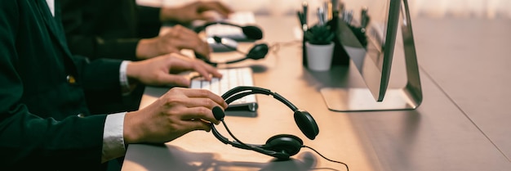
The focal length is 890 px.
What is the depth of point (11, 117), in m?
1.455
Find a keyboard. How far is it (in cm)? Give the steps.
Position in the image: (228, 84)
Edge pixels: (193, 78), (255, 95)
Apparent size = sqrt((255 - 193)^2 + (95 - 78)^2) = 64 px
True size ≈ 12.6 cm
Distance from the camera = focal length * true size / apparent size = 890 * 12.6 / 64 = 175.2 cm
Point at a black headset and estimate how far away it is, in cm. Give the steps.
Position in the image: (277, 141)
Edge pixels: (213, 108), (313, 139)
Apparent size = sqrt((313 - 213)^2 + (139 - 108)^2) = 105 px
True size ≈ 17.0 cm
Distance from the camera = focal length * true size / apparent size = 890 * 17.0 / 105 = 144.1 cm
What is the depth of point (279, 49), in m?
2.035
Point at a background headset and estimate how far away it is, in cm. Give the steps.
Position in the image: (249, 35)
Edge pixels: (195, 32), (268, 46)
Apparent size = sqrt((268 - 195)^2 + (46 - 32)^2) = 74 px
True size ≈ 15.9 cm
Distance from the camera = focal length * true size / apparent size = 890 * 15.9 / 74 = 191.2 cm
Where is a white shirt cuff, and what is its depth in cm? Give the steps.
Position in the image: (113, 137)
Edge pixels: (109, 159), (117, 113)
Apparent size = sqrt((117 - 109)^2 + (159 - 113)^2) = 47 px
True size ≈ 7.8 cm
Distance from the camera = focal length * true size / apparent size = 890 * 7.8 / 47 = 147.7 cm
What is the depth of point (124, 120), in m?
1.483
